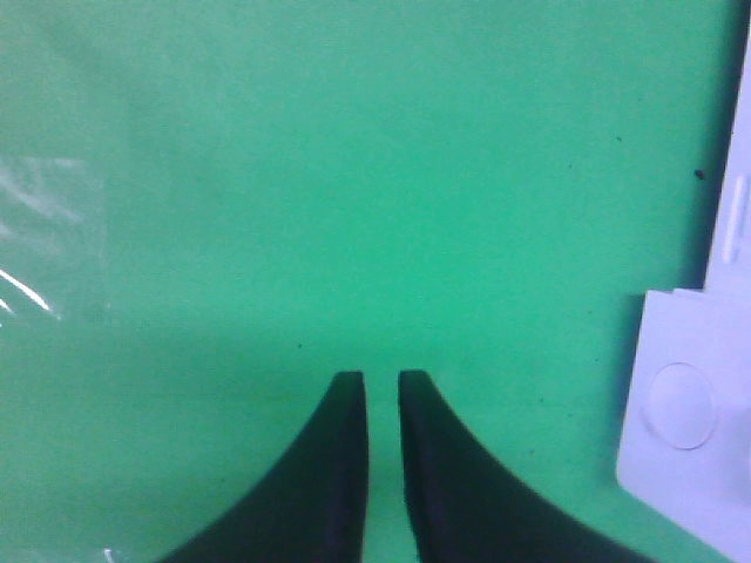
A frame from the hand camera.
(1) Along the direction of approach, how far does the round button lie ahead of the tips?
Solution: 9.1 cm.
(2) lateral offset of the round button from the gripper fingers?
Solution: 12.1 cm to the right.
